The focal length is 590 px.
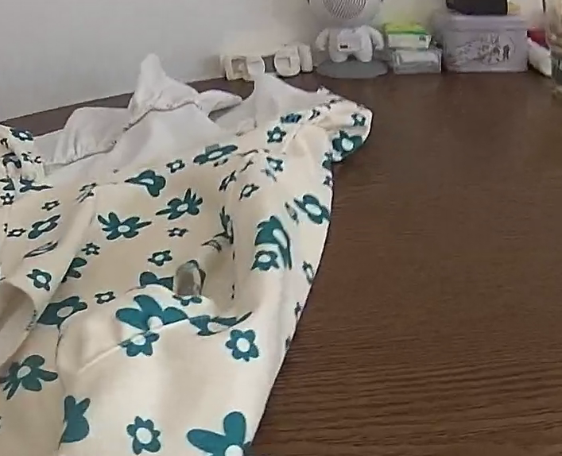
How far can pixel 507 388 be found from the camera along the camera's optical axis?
24.8cm

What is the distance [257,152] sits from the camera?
0.403 metres

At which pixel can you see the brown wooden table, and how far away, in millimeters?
[518, 305], 298 millimeters

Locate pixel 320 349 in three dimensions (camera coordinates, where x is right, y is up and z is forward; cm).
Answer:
(2.0, -5.8, 28.1)

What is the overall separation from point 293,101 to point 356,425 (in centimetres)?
35.9

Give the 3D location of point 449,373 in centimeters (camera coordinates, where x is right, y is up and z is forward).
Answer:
(7.9, -6.3, 26.0)

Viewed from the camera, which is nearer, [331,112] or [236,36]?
[331,112]

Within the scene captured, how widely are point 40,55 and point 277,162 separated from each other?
465 mm

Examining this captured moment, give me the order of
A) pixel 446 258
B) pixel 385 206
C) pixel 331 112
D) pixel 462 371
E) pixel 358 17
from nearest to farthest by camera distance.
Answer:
pixel 462 371 → pixel 446 258 → pixel 385 206 → pixel 331 112 → pixel 358 17

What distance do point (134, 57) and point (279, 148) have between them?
1.255 feet

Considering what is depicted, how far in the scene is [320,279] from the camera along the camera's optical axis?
0.331 m

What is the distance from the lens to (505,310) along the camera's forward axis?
294 millimetres

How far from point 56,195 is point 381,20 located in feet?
1.509

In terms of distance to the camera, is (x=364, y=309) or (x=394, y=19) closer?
(x=364, y=309)

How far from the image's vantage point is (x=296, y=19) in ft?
2.299

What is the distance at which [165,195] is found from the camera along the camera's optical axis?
40.5 cm

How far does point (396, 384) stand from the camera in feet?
0.843

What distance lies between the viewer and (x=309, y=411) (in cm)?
24.8
